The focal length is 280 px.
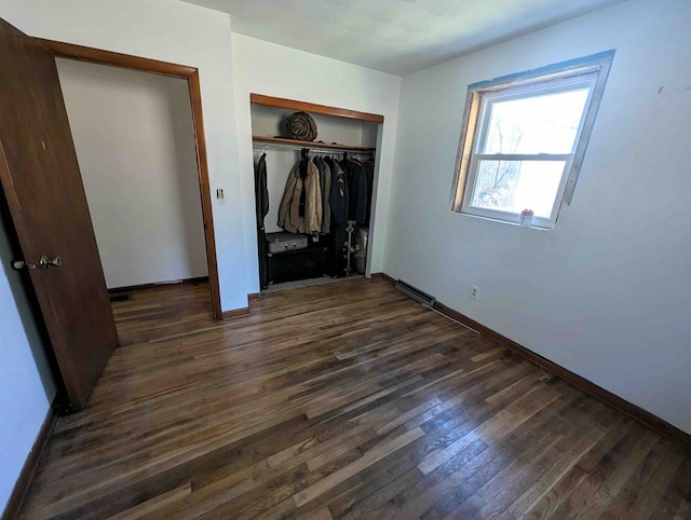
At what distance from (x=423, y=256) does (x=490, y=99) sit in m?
1.52

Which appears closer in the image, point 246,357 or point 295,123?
point 246,357

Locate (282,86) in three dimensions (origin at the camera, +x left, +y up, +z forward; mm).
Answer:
(561, 1540, 2484)

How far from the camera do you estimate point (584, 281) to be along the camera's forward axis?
1.85 metres

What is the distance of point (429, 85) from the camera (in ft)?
8.98

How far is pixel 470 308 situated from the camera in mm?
2609

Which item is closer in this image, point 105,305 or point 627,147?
point 627,147

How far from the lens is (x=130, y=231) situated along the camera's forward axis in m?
2.88

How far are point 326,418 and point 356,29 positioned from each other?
8.59ft

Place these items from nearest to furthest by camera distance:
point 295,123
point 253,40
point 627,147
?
1. point 627,147
2. point 253,40
3. point 295,123

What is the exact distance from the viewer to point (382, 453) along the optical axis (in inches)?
55.3

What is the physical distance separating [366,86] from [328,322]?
2.41m

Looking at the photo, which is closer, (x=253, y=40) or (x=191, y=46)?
(x=191, y=46)

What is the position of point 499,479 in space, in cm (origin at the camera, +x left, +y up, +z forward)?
(-72, -103, 131)

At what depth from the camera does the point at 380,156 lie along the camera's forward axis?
10.6 ft

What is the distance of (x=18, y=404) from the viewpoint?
121 centimetres

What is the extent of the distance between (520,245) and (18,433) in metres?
3.04

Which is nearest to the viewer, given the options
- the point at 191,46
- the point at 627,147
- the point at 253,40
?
the point at 627,147

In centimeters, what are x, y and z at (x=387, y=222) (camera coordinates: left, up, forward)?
(-53, 47, 353)

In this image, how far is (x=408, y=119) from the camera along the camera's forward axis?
3.02 metres

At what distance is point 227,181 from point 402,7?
1.69 meters

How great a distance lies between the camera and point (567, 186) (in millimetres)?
1860

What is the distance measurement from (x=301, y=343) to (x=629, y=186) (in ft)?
7.73
